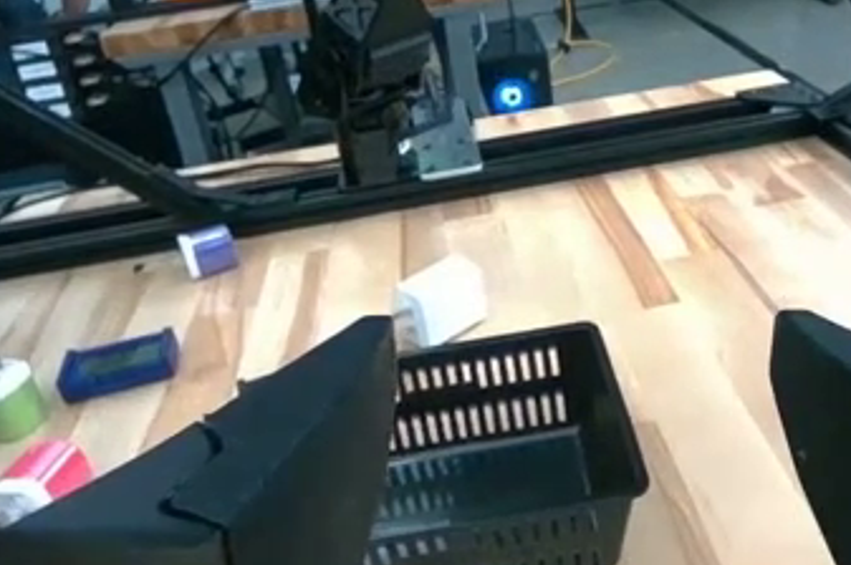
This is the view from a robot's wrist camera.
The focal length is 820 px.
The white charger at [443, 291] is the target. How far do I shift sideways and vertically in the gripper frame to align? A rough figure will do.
left: 6 centimetres and down: 15 centimetres
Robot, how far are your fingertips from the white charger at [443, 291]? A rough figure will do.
37 centimetres
